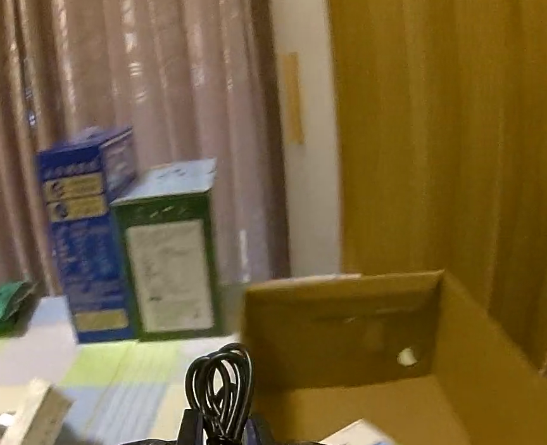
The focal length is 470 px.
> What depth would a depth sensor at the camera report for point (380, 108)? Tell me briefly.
Somewhere near 0.74 m.
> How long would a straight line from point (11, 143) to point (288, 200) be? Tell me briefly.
Close to 0.97 m.
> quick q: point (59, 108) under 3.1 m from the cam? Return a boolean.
True
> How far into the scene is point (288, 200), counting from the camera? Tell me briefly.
Close to 1.58 m.
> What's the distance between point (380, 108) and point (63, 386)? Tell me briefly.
Around 0.62 m, point to point.
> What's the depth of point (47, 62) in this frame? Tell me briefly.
1.41 m, roughly.
